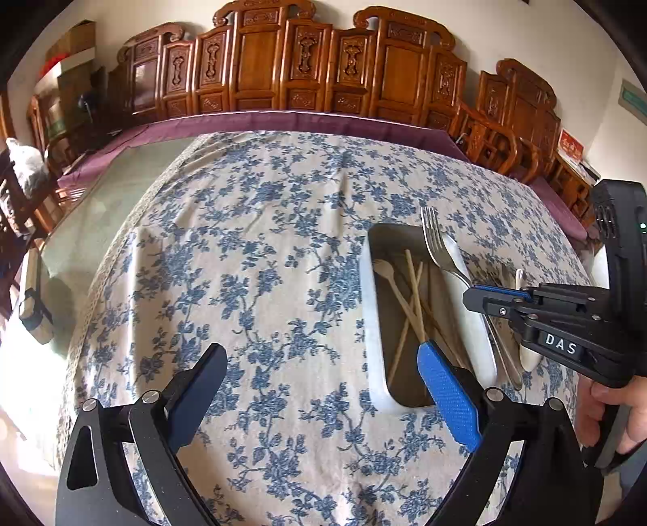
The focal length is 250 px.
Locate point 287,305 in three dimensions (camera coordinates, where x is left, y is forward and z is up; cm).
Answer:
(3.9, 27.2, -3.3)

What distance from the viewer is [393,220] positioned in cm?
37.6

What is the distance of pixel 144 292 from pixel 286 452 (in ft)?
0.80

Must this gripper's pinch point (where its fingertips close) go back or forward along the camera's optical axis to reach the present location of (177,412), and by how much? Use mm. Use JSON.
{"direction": "back", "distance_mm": 65}

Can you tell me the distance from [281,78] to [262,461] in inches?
52.43

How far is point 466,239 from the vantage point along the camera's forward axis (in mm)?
371

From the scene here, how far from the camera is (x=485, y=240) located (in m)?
0.38

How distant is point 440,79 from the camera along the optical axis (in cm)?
84.5

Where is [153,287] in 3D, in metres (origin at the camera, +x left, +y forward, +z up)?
(0.216, 0.263, -0.015)

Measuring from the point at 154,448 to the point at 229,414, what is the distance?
0.18m

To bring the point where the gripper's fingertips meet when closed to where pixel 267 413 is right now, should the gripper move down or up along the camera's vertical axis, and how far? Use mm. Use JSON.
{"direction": "down", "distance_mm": 93}

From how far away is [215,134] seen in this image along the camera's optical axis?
1.748 feet

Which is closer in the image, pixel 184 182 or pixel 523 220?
pixel 184 182

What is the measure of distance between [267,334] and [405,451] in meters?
0.19

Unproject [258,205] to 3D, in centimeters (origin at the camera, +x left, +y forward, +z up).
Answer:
(10.1, 36.8, 10.9)

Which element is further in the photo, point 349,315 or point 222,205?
point 222,205

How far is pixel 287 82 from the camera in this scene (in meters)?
0.92

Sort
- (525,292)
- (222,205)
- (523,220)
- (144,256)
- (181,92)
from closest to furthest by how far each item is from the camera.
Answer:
(525,292) < (144,256) < (222,205) < (523,220) < (181,92)

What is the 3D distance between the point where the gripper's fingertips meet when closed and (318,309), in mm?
142

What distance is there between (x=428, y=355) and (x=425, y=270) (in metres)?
0.23

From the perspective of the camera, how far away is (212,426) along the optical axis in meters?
0.19

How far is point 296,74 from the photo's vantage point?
892 millimetres

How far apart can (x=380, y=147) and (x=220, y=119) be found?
81.3cm

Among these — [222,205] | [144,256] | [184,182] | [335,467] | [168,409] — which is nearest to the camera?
[168,409]

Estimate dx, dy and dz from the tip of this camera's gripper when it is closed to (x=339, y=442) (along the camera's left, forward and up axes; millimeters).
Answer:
(-16, 60, -118)

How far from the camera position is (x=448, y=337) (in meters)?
0.26

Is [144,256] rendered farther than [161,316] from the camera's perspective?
Yes
